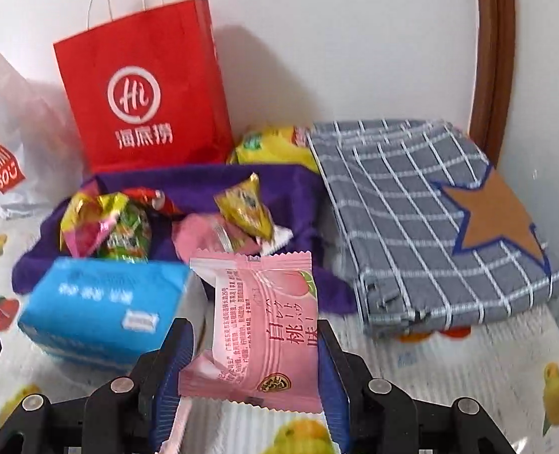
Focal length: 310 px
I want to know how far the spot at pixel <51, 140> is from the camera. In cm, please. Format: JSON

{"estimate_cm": 38.7}

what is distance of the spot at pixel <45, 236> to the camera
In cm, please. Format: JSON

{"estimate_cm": 31.3}

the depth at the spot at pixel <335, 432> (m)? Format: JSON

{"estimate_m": 0.073}

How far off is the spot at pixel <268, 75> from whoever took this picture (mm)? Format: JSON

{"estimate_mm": 468}

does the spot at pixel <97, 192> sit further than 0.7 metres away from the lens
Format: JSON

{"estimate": false}

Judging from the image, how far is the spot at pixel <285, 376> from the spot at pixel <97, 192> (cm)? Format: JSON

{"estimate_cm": 34.6}

